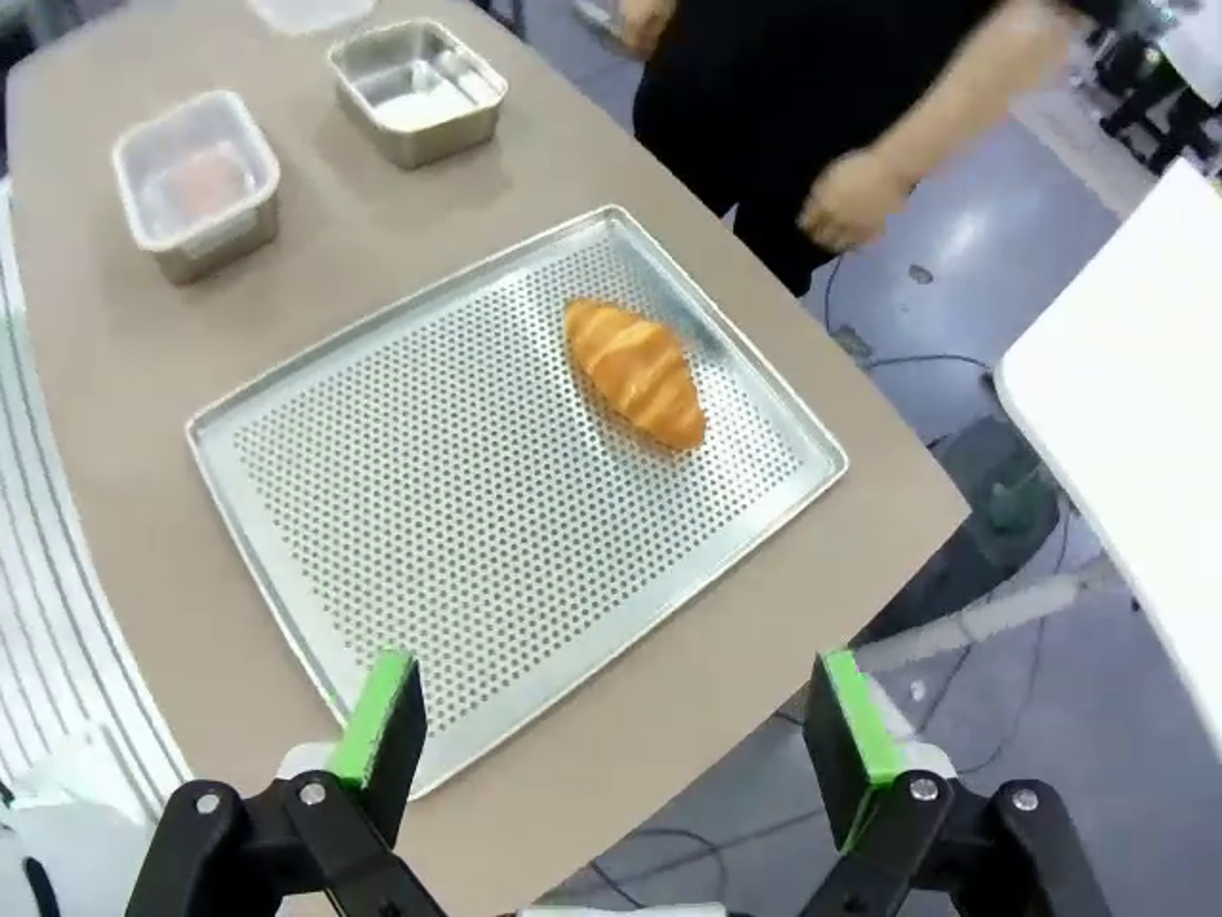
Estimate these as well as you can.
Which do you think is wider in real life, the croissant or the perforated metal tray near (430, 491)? perforated metal tray
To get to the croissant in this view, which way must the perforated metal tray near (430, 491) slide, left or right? right
